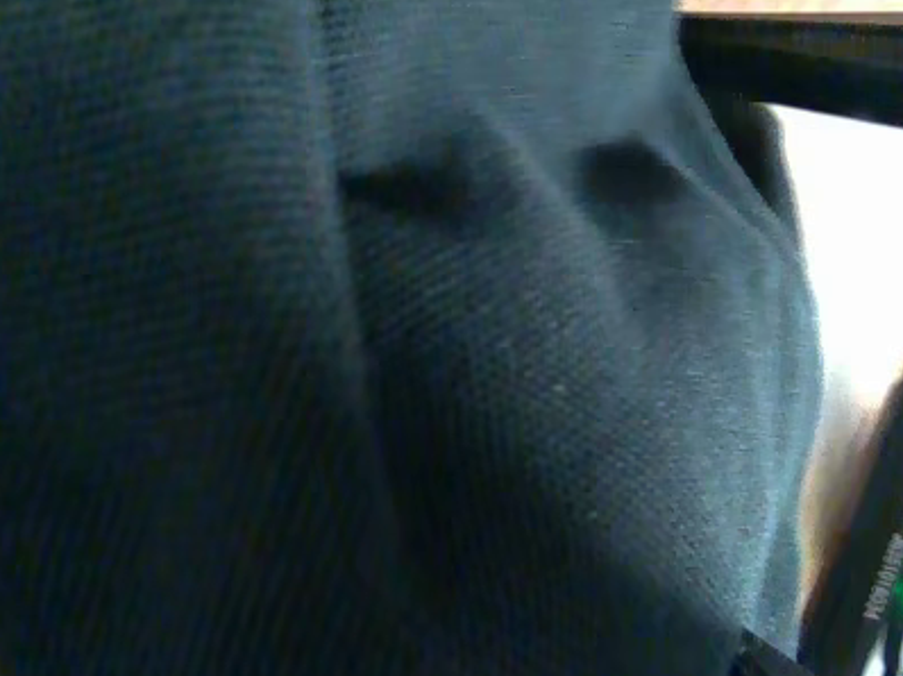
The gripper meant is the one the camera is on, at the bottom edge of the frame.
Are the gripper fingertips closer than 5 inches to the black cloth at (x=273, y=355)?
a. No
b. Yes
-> b
